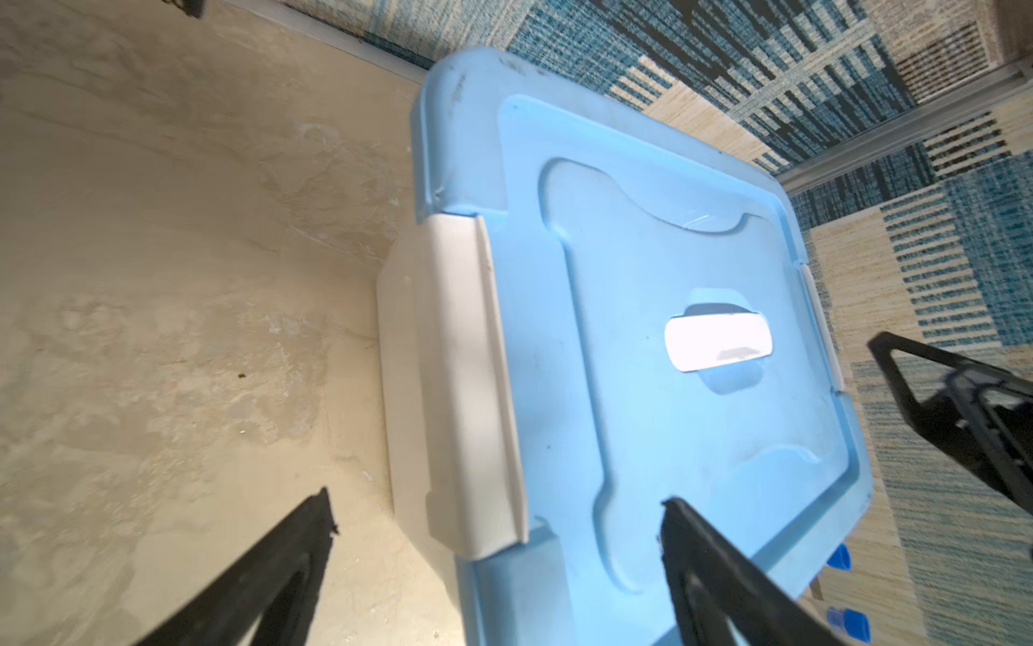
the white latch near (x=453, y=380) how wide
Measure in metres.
0.027
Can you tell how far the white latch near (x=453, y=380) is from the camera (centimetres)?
10.3
